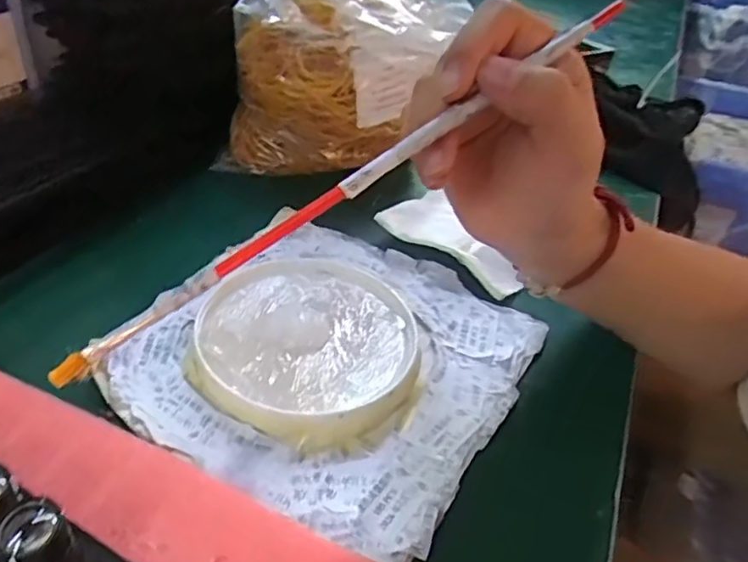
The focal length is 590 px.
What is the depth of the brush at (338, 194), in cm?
21.4
